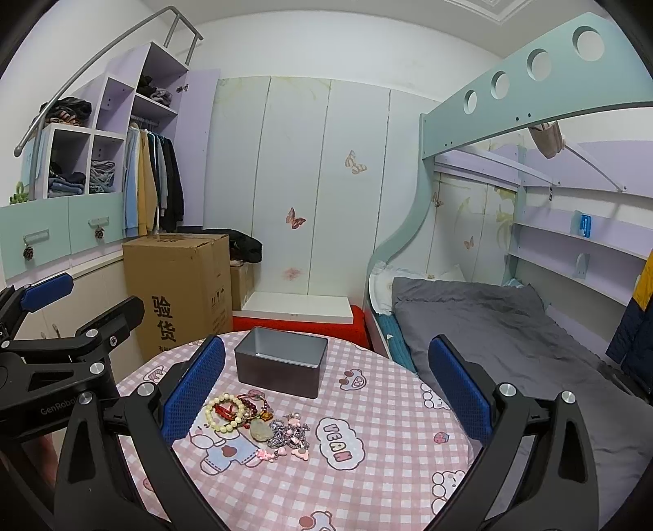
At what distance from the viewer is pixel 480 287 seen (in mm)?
1316

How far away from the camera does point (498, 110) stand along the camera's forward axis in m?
0.609

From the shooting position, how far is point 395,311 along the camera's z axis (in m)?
1.264

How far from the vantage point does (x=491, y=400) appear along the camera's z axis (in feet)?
0.199

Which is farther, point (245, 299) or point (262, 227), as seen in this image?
point (262, 227)

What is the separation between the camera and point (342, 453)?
10.45 inches

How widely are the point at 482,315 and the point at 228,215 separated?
160.3cm

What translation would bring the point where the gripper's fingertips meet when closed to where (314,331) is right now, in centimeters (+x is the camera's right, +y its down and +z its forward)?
(-6.1, 32.0, 120.7)

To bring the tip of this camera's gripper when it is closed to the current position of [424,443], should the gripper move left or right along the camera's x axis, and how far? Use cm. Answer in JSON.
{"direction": "right", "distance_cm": 14.0}

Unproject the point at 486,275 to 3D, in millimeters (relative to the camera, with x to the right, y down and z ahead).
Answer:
(1207, 70, 1630)

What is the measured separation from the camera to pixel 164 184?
3.831ft

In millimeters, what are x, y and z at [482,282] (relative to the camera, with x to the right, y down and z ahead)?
(1176, 126, 1642)

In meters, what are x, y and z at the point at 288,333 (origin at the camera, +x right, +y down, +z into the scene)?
(-0.067, 0.123, 0.442)

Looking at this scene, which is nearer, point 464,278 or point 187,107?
point 187,107

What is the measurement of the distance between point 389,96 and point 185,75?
1.392 meters

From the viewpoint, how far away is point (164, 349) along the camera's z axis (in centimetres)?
96.8

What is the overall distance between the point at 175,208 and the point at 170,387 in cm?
153.6

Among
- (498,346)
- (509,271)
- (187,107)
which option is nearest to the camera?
(498,346)

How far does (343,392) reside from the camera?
0.389m

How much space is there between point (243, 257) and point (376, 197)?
86.9 centimetres

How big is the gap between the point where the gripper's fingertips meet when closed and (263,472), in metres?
0.244

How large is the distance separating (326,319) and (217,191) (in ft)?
3.430

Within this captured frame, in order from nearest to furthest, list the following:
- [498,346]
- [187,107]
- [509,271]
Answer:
[498,346] → [187,107] → [509,271]

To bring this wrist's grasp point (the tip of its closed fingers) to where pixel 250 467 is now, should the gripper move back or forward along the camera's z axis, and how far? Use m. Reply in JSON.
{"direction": "forward", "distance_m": 0.097}

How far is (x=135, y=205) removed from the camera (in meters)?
0.951

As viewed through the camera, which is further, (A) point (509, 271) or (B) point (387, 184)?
(A) point (509, 271)

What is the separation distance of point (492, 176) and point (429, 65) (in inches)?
36.78
